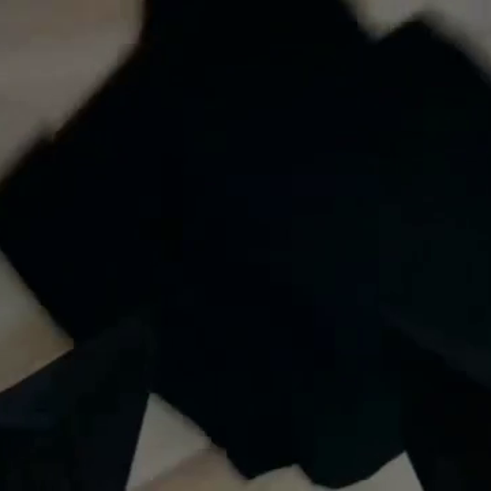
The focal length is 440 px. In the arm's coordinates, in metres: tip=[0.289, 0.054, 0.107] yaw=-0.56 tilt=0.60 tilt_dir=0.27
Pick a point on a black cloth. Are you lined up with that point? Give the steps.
Black cloth: pixel (300, 179)
Where the gripper would land if lowered vertically: (155, 307)
Gap right in the picture ≈ 0.080 m
Gap up in the picture ≈ 0.069 m
Picture right, in the arm's axes = (cos(yaw), sin(yaw)) = (cos(-0.56), sin(-0.56)) = (0.847, -0.531)
Picture up, in the arm's axes = (-sin(yaw), cos(yaw)) = (0.531, 0.847)
Move = gap right * picture right + gap up * picture up = 0.080 * (0.847, -0.531) + 0.069 * (0.531, 0.847) = (0.104, 0.016) m
New position = tip + move = (0.289, 0.054) + (0.104, 0.016) = (0.393, 0.070) m
Length of the move = sqrt(0.104^2 + 0.016^2) = 0.105 m
Lined up (within 0.02 m)? 0.105 >= 0.02, so no
